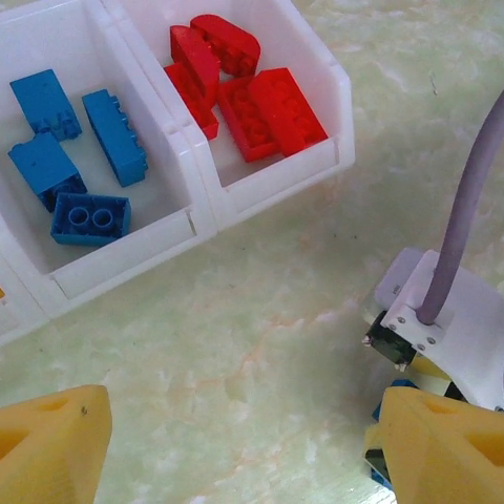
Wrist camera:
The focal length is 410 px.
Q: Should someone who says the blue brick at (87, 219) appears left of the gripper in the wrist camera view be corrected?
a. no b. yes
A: a. no
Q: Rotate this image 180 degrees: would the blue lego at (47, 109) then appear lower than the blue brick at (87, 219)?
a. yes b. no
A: a. yes
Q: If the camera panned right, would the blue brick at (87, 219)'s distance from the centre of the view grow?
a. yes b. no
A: a. yes
